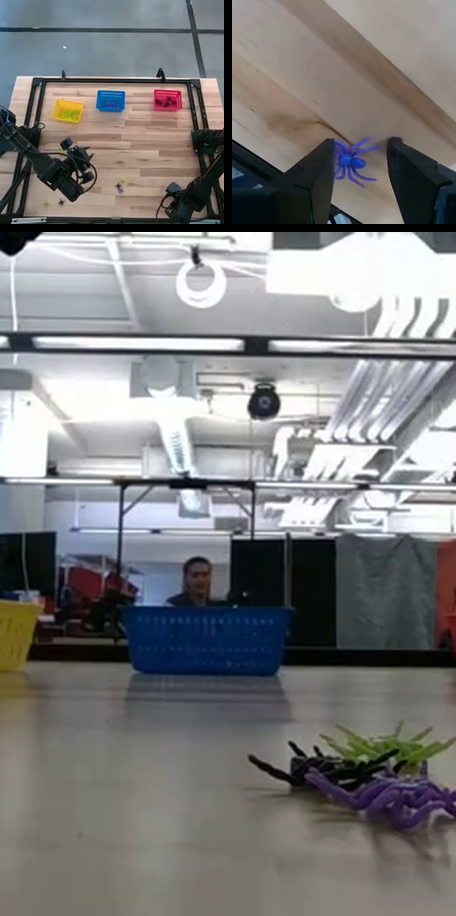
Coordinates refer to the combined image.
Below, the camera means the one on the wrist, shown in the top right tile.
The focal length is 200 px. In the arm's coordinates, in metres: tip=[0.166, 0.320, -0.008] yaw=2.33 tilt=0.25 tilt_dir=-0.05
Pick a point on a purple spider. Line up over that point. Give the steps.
Purple spider: pixel (351, 162)
Spot straight below the gripper: (363, 146)
Offset right in the picture ≈ -0.007 m
Offset up in the picture ≈ -0.011 m
Picture right, in the arm's axes = (cos(yaw), sin(yaw)) = (cos(2.33), sin(2.33)) = (-0.688, 0.725)
Picture up, in the arm's axes = (-sin(yaw), cos(yaw)) = (-0.725, -0.688)
Move = offset right × picture right + offset up × picture up = -0.007 × (-0.688, 0.725) + (-0.011) × (-0.725, -0.688) = (0.013, 0.002) m
New position = tip + move = (0.166, 0.320) + (0.013, 0.002) = (0.179, 0.322) m
Length of the move = √(0.013² + 0.002²) = 0.013 m
Lined up already (within 0.02 m)? 0.013 < 0.02, so yes
